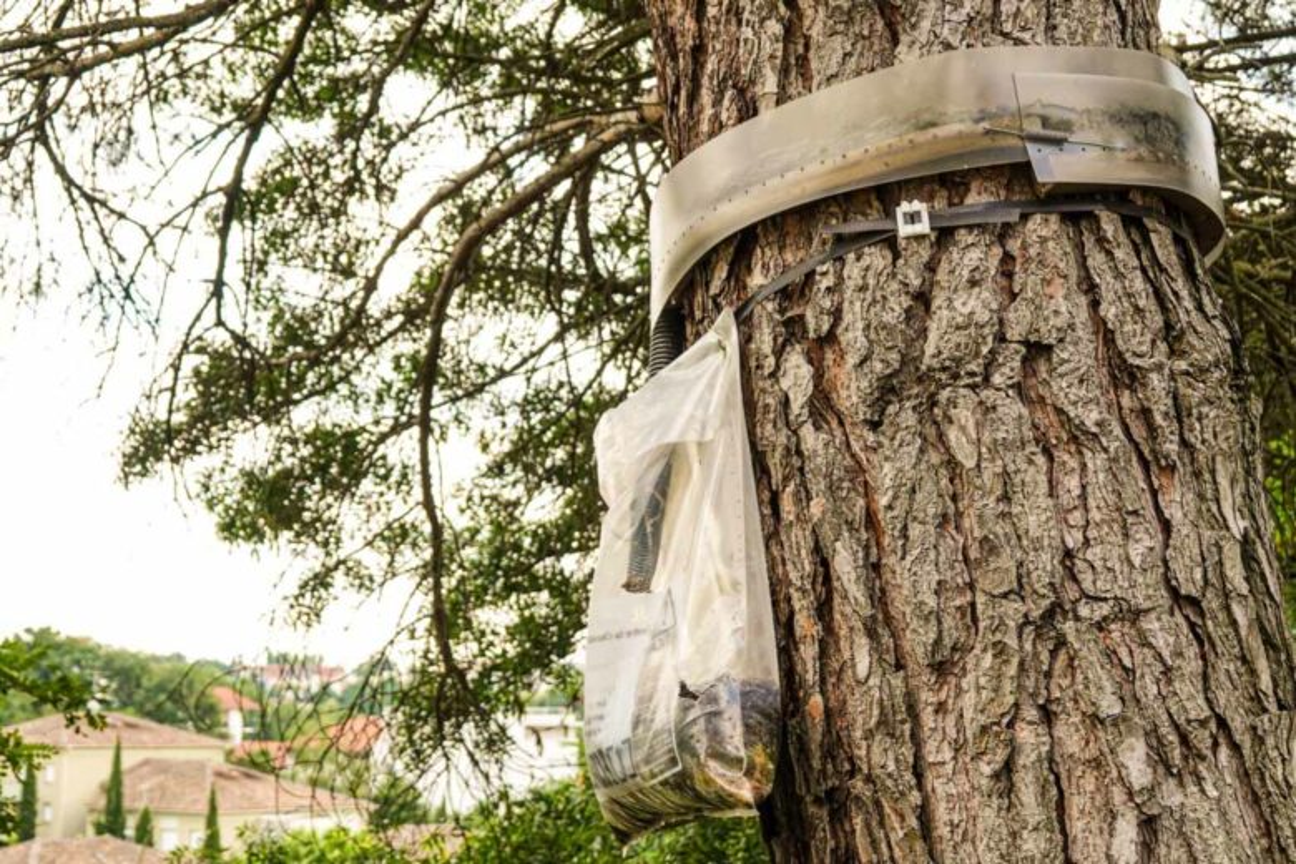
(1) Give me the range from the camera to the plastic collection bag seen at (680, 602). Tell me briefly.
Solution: 170cm, roughly.
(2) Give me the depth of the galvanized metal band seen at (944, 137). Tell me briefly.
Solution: 170cm, roughly.
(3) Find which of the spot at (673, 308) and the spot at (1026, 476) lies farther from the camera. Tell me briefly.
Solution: The spot at (673, 308) sits farther back.
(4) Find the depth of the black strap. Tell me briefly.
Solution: The depth is 170cm.
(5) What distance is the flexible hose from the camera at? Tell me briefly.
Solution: That's 178cm.
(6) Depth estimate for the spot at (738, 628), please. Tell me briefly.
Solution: About 166cm.
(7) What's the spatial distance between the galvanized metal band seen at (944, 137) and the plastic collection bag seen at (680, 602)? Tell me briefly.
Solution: roughly 43cm
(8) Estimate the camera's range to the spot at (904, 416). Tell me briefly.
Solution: Estimated at 166cm.
